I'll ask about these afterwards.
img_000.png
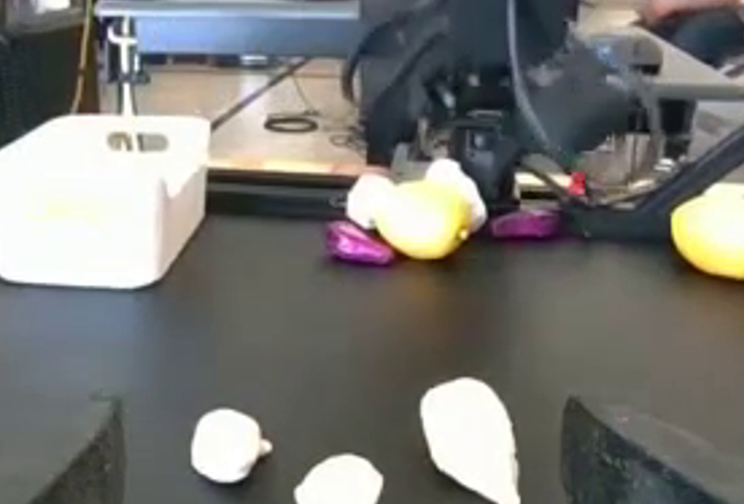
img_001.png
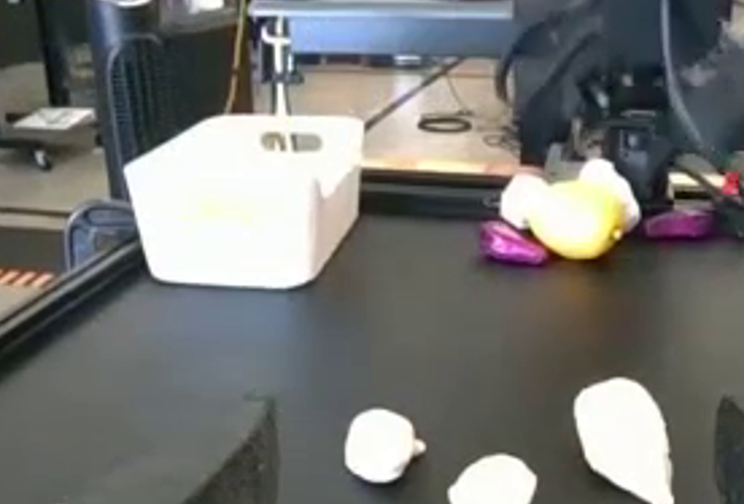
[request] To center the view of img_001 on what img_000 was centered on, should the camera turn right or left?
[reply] right
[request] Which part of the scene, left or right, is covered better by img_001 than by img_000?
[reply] left
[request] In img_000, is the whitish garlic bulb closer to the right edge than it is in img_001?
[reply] no
